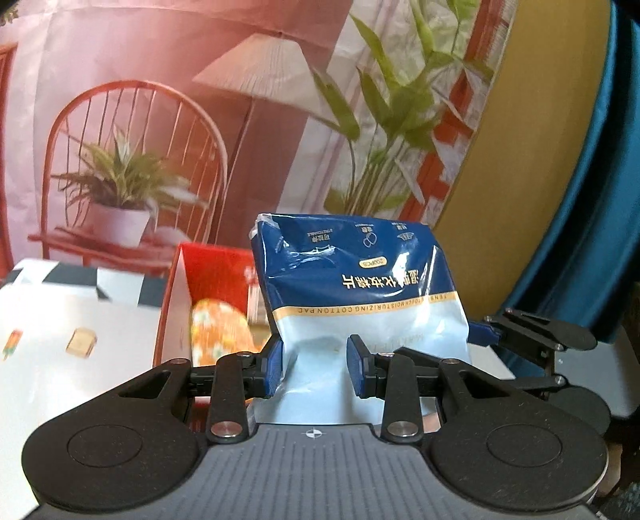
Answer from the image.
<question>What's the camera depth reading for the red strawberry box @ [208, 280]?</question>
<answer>Depth: 36.3cm.</answer>
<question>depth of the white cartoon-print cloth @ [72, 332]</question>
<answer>The depth is 28.4cm.</answer>
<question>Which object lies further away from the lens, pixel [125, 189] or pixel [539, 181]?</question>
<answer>pixel [539, 181]</answer>
